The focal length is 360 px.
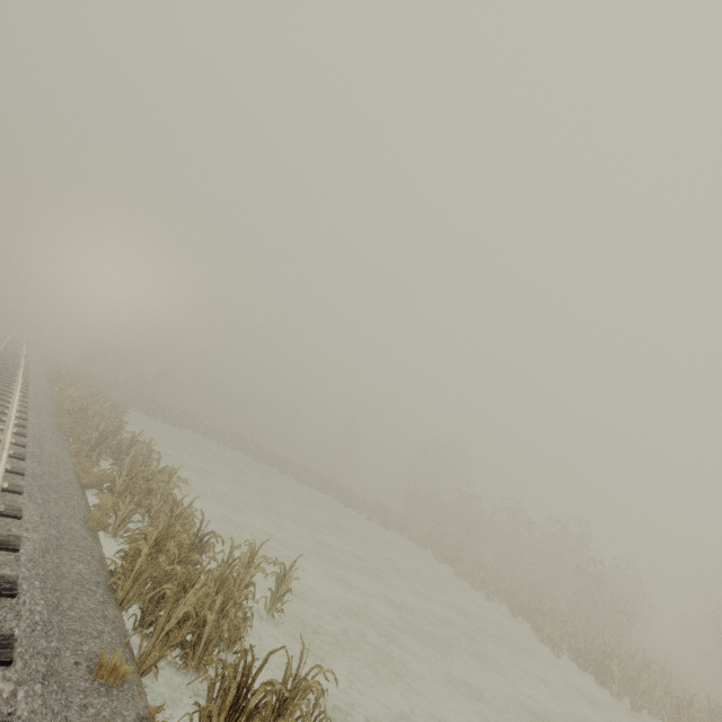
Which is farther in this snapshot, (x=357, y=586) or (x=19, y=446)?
(x=357, y=586)

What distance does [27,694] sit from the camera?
11.4 ft

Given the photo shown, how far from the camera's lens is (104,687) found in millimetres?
4113

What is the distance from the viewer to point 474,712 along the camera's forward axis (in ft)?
29.9

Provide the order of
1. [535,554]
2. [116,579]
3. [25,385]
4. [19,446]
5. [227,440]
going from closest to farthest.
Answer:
[116,579]
[19,446]
[25,385]
[535,554]
[227,440]

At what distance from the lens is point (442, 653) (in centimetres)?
1186

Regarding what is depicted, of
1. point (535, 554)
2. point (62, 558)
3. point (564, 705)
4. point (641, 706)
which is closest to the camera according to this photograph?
point (62, 558)

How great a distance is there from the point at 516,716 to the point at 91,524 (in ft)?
39.1

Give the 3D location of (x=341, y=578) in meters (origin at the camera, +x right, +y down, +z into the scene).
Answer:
(-0.84, 9.21, 15.30)

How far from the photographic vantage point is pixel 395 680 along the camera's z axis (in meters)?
9.00

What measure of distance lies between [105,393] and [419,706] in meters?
28.6

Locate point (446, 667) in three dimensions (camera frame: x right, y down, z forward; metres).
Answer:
(2.59, 9.30, 10.96)

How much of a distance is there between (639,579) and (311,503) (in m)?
28.4

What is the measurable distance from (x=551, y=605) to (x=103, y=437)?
75.6 ft

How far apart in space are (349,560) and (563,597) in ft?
69.3

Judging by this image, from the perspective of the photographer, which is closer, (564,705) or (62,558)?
(62,558)

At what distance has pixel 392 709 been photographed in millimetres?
7832

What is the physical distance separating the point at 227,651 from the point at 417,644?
26.9 ft

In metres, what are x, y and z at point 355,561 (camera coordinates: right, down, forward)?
(-0.27, 10.62, 19.14)

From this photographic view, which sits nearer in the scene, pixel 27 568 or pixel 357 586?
pixel 27 568

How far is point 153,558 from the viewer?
6676mm
